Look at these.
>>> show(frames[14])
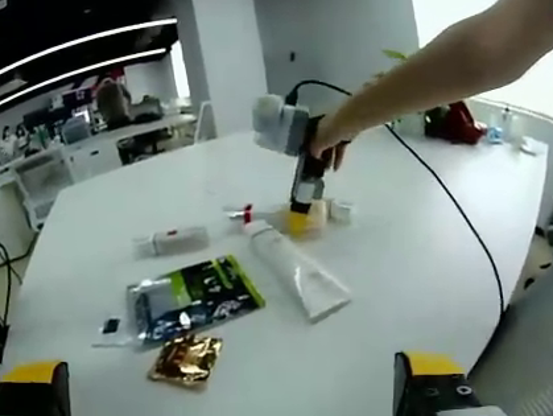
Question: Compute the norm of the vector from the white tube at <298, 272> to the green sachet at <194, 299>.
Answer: That's roughly 5.2 inches.

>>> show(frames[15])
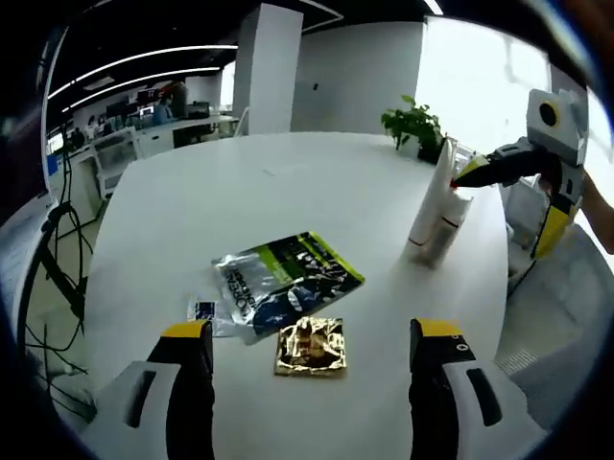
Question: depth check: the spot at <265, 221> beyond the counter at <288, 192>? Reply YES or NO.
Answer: NO.

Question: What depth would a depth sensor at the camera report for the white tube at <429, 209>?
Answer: Looks like 9.1 inches.

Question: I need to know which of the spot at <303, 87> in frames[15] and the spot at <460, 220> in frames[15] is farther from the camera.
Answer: It's the spot at <303, 87> in frames[15].

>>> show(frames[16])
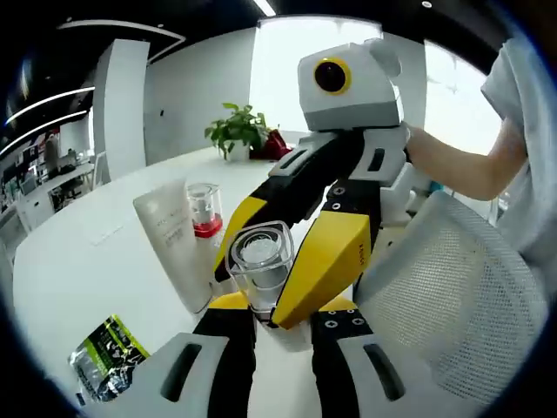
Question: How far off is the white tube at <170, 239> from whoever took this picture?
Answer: I'd say 5.5 inches.

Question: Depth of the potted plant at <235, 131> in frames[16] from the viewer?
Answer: It's 35.0 inches away.

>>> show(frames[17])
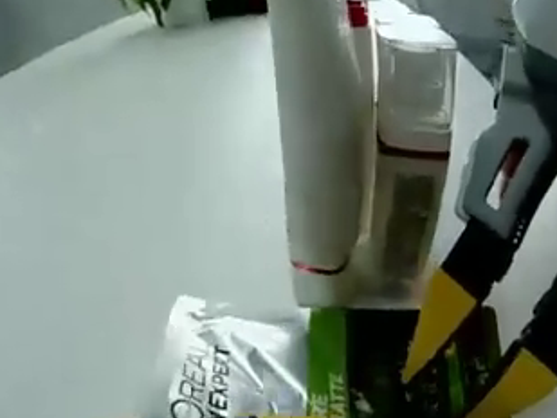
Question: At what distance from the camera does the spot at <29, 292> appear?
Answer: About 7.7 inches from the camera.

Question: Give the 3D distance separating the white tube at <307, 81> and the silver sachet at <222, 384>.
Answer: approx 4.8 inches

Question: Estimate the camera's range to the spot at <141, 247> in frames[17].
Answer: 8.9 inches.

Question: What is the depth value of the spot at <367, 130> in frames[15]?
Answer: 101.2 inches.

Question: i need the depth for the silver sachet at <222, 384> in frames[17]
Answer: It's roughly 5.9 inches from the lens.

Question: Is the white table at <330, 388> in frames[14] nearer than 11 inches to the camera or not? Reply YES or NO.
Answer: YES.

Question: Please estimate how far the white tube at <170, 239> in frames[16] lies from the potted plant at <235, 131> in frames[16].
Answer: Close to 34.6 inches.

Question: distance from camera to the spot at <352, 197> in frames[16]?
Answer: It's about 3.0 inches away.

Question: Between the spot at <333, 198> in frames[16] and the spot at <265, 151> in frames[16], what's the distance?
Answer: They're about 41.1 inches apart.

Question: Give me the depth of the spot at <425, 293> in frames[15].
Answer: That's 9.1 inches.

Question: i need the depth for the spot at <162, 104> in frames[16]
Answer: Somewhere near 92.7 inches.

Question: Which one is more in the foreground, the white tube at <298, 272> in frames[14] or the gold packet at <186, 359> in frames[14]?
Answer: That's the gold packet.

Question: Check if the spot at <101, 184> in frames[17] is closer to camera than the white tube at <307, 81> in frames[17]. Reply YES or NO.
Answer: NO.

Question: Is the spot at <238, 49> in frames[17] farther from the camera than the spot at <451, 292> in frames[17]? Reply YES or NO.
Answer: YES.

